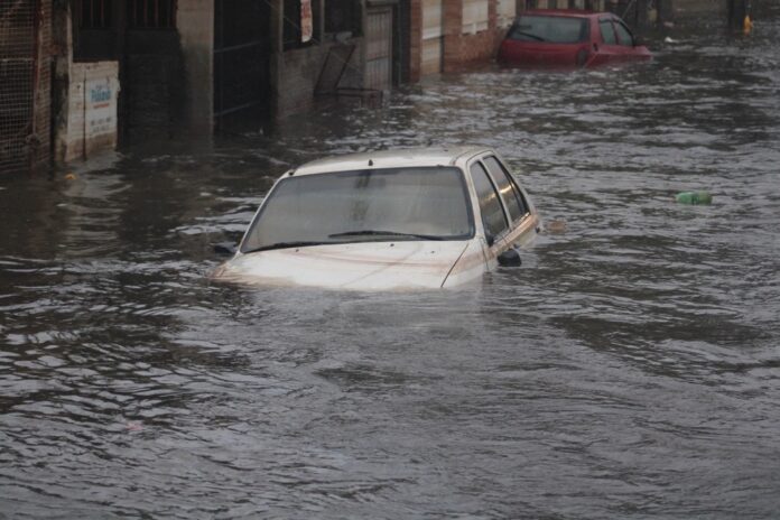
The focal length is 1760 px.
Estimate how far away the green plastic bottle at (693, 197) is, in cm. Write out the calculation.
Opposite edges: (674, 198), (712, 198)
Physical size ≈ 38.2 cm
Apparent size = 712 - 674 = 38 px
Depth = focal length × physical size / apparent size = 1760 × 38.2 / 38 = 1769.3 cm
